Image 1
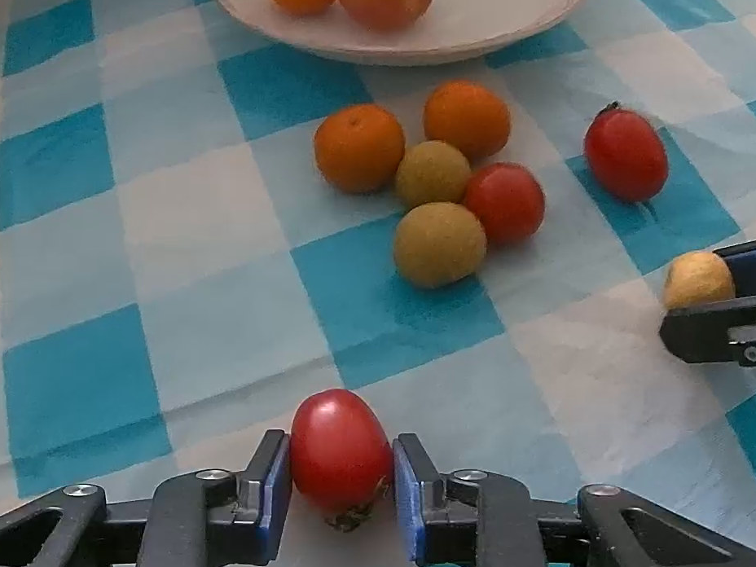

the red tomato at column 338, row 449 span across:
3.0 cm
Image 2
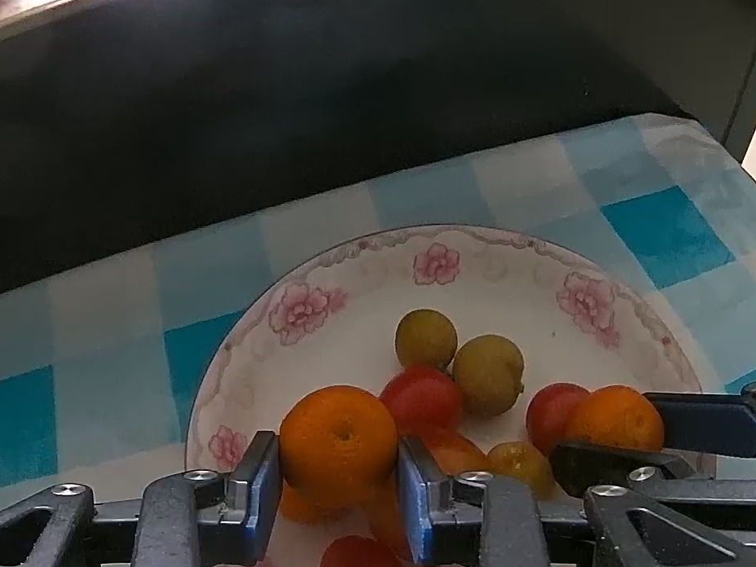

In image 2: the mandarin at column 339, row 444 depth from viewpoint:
14.3 cm
